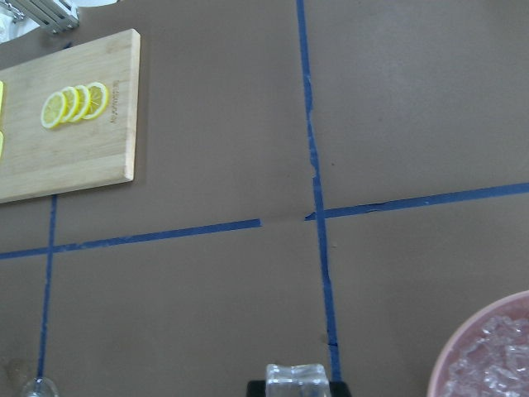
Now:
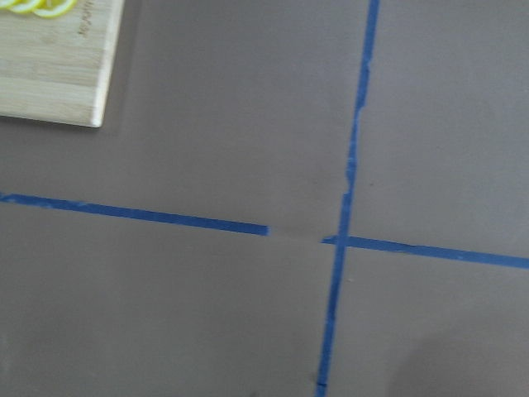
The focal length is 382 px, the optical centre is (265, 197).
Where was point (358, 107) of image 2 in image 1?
[308, 111]
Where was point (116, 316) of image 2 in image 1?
[160, 317]
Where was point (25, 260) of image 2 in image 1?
[95, 289]
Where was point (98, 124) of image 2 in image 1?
[130, 178]
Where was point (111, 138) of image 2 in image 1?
[141, 186]
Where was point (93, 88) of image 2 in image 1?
[124, 154]
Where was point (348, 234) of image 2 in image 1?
[324, 208]
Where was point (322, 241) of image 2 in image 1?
[305, 219]
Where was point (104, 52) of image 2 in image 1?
[128, 128]
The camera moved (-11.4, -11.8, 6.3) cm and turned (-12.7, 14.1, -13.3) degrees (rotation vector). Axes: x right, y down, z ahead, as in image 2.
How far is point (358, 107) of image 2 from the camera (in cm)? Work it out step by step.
In image 1: (308, 111)
Lens distortion: small
With the camera's turn undone = (308, 111) rotated by (12.7, -14.1, 13.3) degrees = (244, 19)
Shift in x = 244 - 358 = -114 px
Pixels from centre = 244 - 265 = -21 px
Depth = (focal length × move right - pixels from centre × move ahead) / shift = (382 × (-11.4) - (-21) × 6.3) / (-114) = (-4354.8 - (-132.3)) / (-114) = -4222.5 / (-114) = 37.0 cm
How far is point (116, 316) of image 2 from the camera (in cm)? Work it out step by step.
In image 1: (160, 317)
Lens distortion: small
With the camera's turn undone = (160, 317) rotated by (12.7, -14.1, 13.3) degrees = (38, 197)
Shift in y = 197 - 316 = -119 px
Pixels from centre = 197 - 197 = 0 px
Depth = (focal length × move down - pixels from centre × move ahead) / shift = (382 × (-11.8) - 0 × 6.3) / (-119) = (-4507.6 - 0) / (-119) = -4507.6 / (-119) = 37.9 cm
